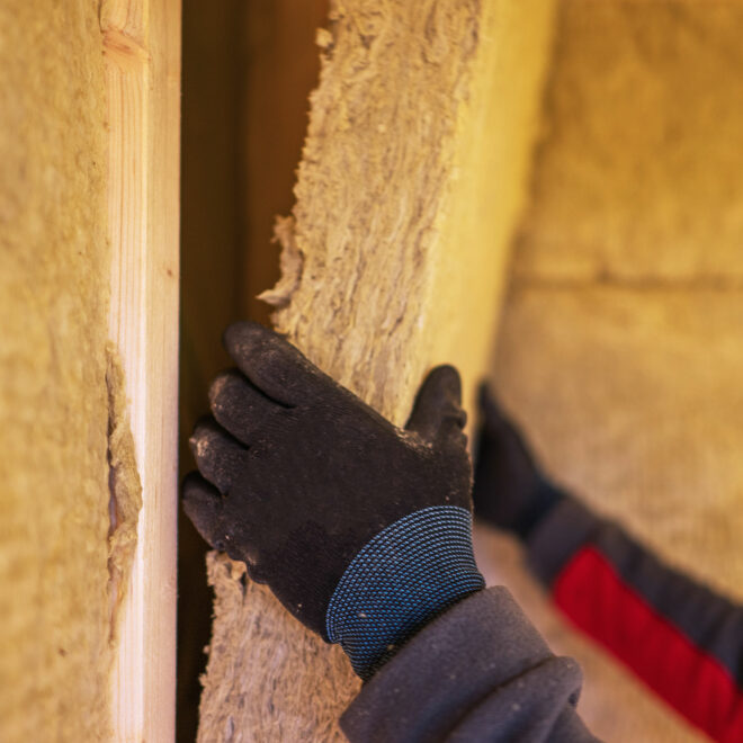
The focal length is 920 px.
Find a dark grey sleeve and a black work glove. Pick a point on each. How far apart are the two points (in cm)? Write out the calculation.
Dark grey sleeve: at (472, 683), depth ≈ 49.4 cm
Black work glove: at (336, 495), depth ≈ 51.2 cm
Difference in the image plane ≈ 12.3 cm
Depth difference = 51.2 - 49.4 = 1.8 cm
Straight-line distance = √(difference in the image plane² + depth difference²) = √(12.3² + 1.8²) = 12.4 cm
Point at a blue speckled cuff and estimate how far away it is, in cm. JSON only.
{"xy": [402, 584], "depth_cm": 51.5}
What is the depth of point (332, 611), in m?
0.51
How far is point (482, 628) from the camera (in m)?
0.50
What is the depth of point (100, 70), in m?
0.49
